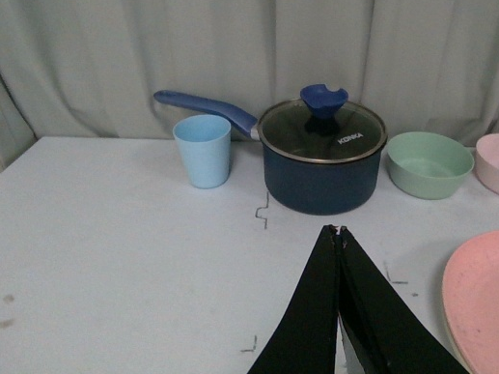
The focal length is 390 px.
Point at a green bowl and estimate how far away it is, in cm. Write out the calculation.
Pixel: (430, 165)
Opposite edges: (388, 165), (473, 165)
Size in pixels = 473 - 388 = 85 px
Real size ≈ 11.6 cm
Distance from the camera = focal length × real size / size in pixels = 390 × 11.6 / 85 = 53.2 cm
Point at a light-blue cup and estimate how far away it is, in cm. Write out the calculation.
Pixel: (197, 156)
Opposite edges: (201, 115), (201, 187)
Size in pixels = 187 - 115 = 72 px
Real size ≈ 10.2 cm
Distance from the camera = focal length × real size / size in pixels = 390 × 10.2 / 72 = 55.2 cm
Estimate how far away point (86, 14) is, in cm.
49.8
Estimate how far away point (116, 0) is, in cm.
48.7
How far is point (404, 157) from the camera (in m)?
0.59
